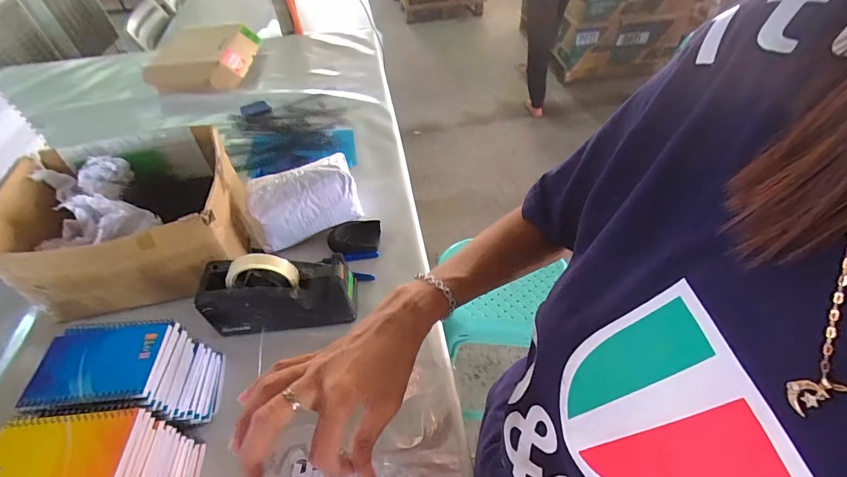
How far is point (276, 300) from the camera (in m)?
0.518
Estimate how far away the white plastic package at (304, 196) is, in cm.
67.9
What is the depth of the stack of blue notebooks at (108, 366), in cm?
46.6
